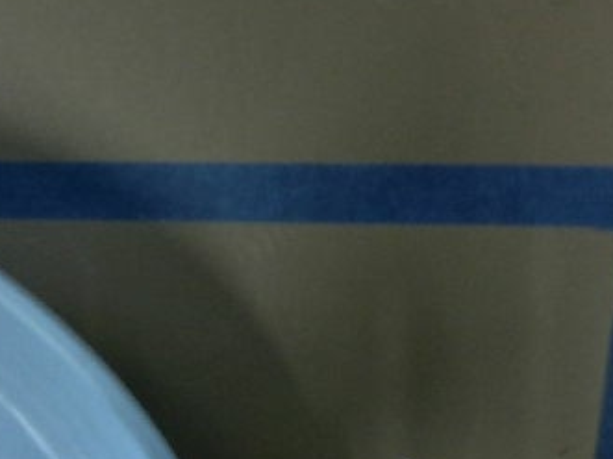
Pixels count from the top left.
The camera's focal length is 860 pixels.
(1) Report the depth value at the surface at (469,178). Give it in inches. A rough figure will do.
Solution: 6
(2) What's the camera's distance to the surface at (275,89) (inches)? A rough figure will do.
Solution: 6
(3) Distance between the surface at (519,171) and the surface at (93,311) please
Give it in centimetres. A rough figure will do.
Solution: 8
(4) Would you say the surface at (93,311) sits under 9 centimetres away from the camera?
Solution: no
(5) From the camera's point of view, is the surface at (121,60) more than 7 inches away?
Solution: no
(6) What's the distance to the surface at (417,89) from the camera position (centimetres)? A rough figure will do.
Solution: 14
